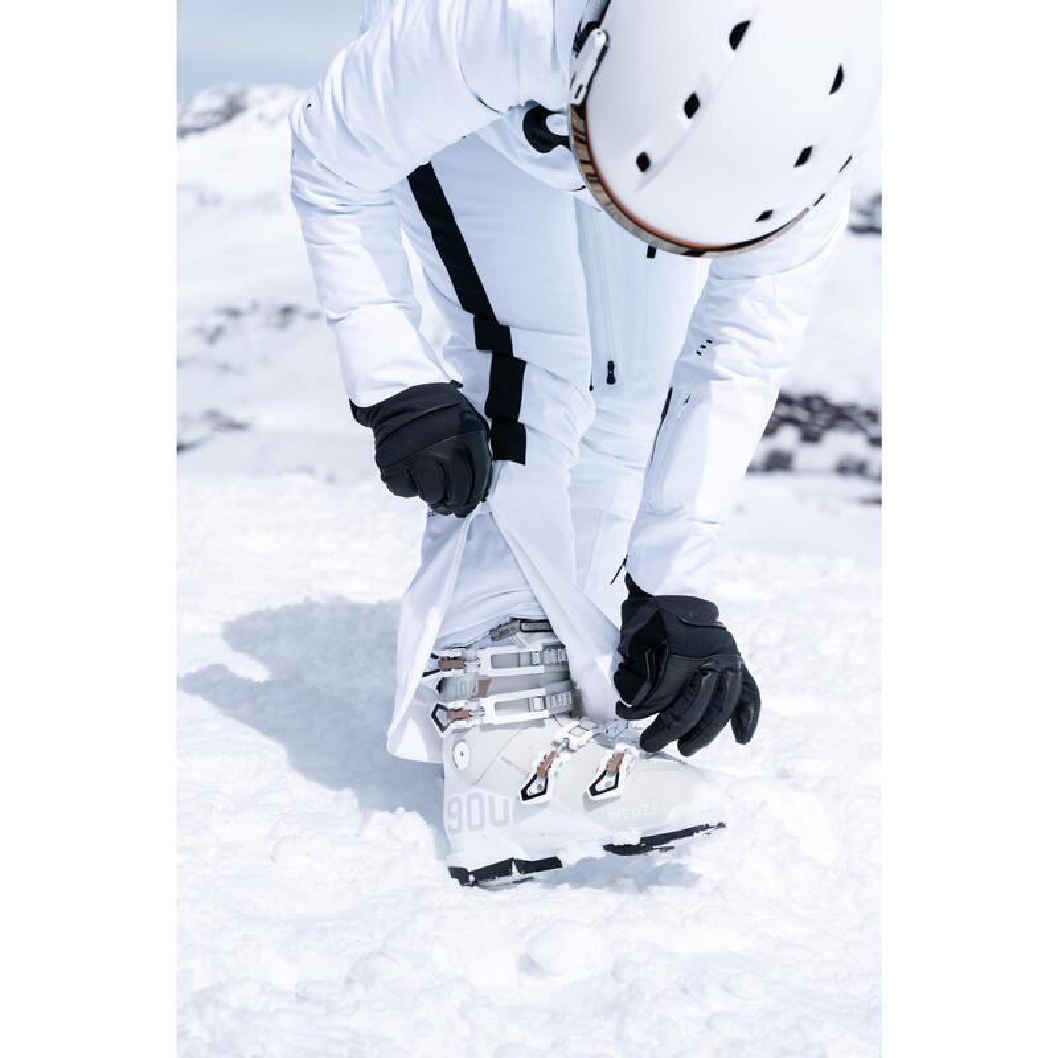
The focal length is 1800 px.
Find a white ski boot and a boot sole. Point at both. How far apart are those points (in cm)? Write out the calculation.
White ski boot: pixel (548, 765), depth ≈ 183.0 cm
Boot sole: pixel (554, 862), depth ≈ 179.8 cm
Offset in the image plane ≈ 9.4 cm
Depth offset = 183.0 - 179.8 = 3.2 cm
Total distance = sqrt(offset in the image plane^2 + depth offset^2) = sqrt(9.4^2 + 3.2^2) = 9.9 cm
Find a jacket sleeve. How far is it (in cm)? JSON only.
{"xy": [728, 398], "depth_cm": 188.5}
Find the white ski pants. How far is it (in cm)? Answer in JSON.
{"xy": [542, 410], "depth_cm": 192.7}
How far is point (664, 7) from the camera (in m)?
1.558
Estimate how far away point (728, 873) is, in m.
1.818
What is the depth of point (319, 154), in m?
1.795
